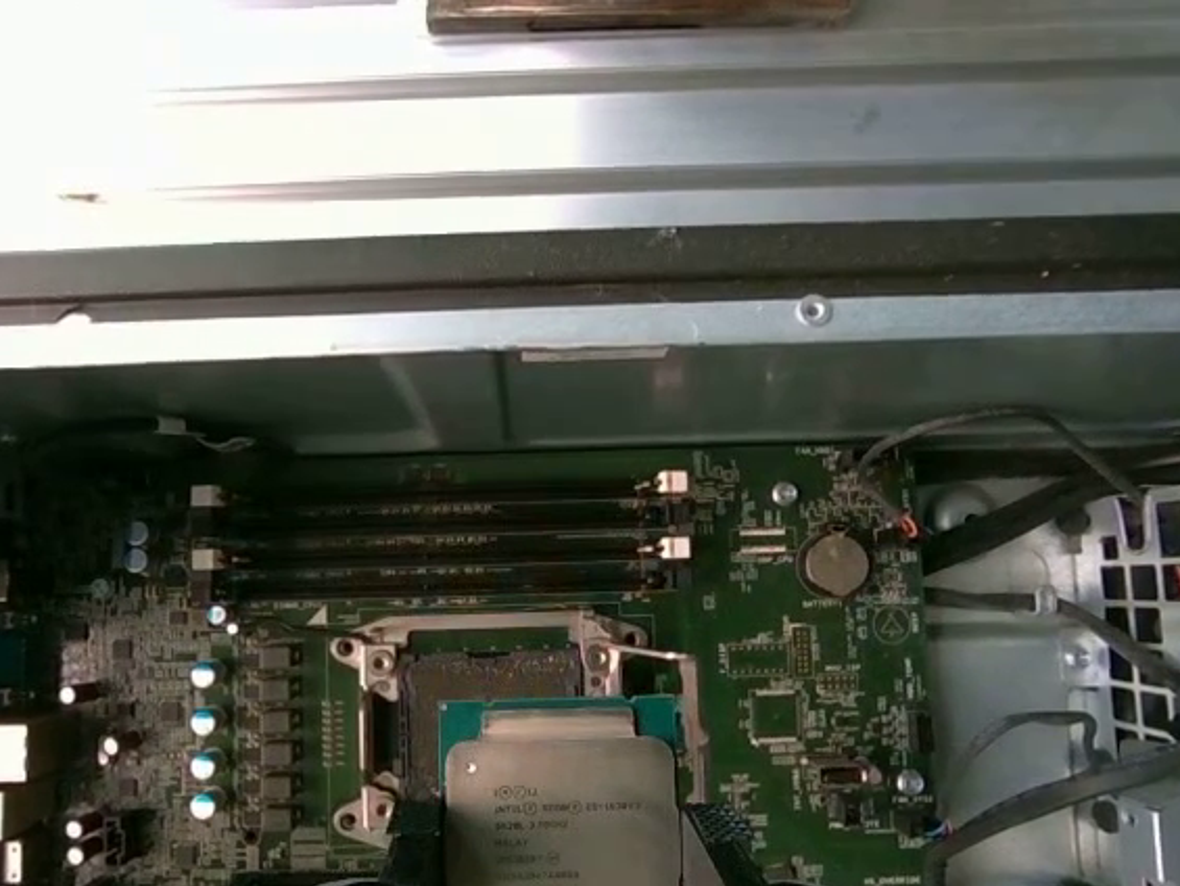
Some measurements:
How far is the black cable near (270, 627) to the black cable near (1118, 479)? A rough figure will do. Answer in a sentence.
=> The Euclidean distance from the black cable near (270, 627) to the black cable near (1118, 479) measures 27 cm.
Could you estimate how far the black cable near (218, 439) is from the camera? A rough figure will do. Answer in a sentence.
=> From the look of it, the black cable near (218, 439) is 26 cm from the camera.
